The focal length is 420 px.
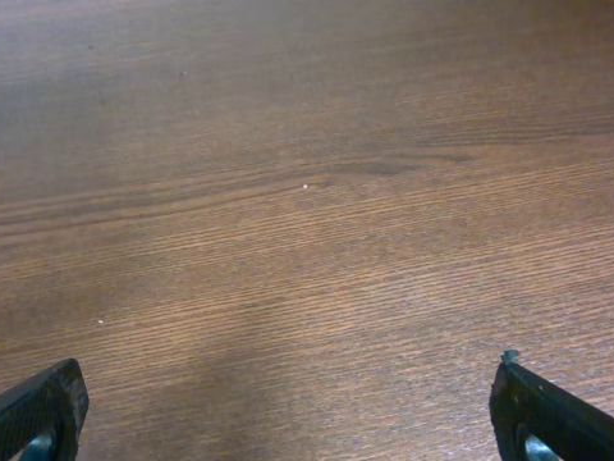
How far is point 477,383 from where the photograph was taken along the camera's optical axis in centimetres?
19.8

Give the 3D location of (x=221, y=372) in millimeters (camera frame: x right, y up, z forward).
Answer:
(-41, -68, 199)

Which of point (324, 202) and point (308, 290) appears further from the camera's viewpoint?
point (324, 202)

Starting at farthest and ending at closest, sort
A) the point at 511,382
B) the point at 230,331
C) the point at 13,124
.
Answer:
the point at 13,124 > the point at 230,331 > the point at 511,382

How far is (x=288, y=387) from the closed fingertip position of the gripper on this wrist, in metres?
0.11

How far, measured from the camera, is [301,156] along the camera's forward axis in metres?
0.28

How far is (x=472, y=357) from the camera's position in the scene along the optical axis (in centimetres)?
20.5

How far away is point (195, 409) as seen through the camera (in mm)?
189

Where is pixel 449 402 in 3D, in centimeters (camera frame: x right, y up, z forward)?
(6.5, -7.9, 19.3)

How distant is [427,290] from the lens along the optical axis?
22.6 cm

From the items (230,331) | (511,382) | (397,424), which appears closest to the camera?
(511,382)

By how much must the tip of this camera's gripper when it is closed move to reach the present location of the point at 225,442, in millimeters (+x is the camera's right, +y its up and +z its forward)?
(-32, -59, 87)

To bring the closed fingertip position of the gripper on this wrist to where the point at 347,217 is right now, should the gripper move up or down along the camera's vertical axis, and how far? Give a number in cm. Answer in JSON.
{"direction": "up", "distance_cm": 4.3}

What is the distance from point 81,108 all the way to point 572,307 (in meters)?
0.35

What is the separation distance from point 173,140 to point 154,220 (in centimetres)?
7.2

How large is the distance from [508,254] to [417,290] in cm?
5.9

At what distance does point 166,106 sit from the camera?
0.31m

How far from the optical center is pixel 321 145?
0.29 meters

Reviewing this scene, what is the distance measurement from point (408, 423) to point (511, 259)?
11.1 cm

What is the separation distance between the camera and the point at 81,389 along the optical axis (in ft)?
0.30

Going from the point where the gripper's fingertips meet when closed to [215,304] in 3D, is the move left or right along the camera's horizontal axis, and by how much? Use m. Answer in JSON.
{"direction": "left", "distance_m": 0.045}

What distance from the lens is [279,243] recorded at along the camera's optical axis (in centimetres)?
24.2

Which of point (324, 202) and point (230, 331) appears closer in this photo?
point (230, 331)

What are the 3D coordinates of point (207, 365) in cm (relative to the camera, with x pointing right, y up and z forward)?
(-4.9, -6.6, 20.1)

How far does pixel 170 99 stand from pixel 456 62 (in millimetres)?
235

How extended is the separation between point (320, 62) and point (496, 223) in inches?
7.71
